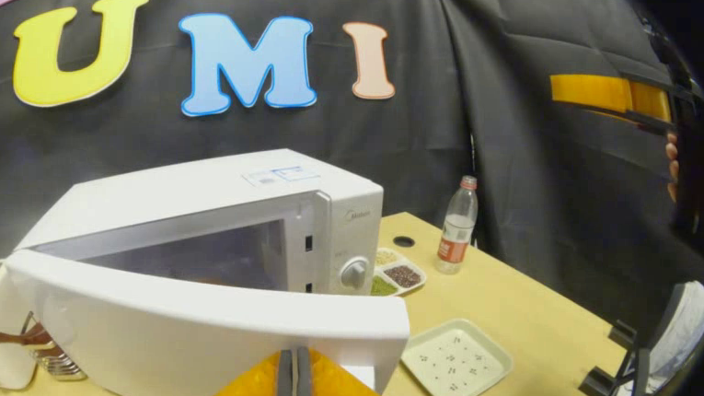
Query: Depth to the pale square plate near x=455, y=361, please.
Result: From the lens, the pale square plate near x=455, y=361 is about 37.2cm away.
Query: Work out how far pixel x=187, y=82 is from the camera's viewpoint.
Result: The distance from the camera to pixel x=187, y=82 comes out to 54.3cm.
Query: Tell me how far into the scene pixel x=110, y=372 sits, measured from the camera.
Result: The image puts pixel x=110, y=372 at a depth of 15.5cm.
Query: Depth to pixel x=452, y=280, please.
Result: Seen from the camera, pixel x=452, y=280 lies at a depth of 58.3cm.
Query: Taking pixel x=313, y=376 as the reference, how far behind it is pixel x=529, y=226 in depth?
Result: In this image, pixel x=529, y=226 is behind pixel x=313, y=376 by roughly 77.6cm.
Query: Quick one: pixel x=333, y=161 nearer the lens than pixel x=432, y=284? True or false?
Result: False
